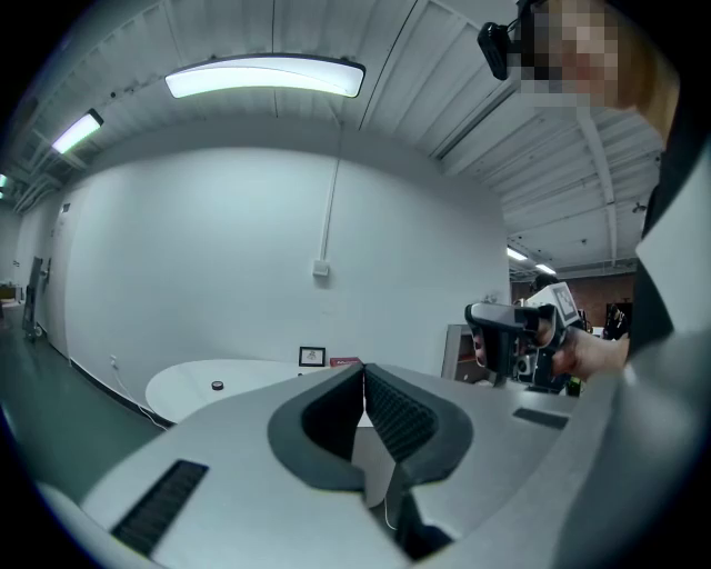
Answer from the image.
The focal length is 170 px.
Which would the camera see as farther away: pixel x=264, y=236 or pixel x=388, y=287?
Pixel x=388, y=287
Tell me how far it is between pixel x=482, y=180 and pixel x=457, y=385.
90.4 inches
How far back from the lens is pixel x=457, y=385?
2.8 inches
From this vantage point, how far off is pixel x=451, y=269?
49.9 inches
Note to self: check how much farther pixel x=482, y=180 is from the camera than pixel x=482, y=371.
10.5 inches
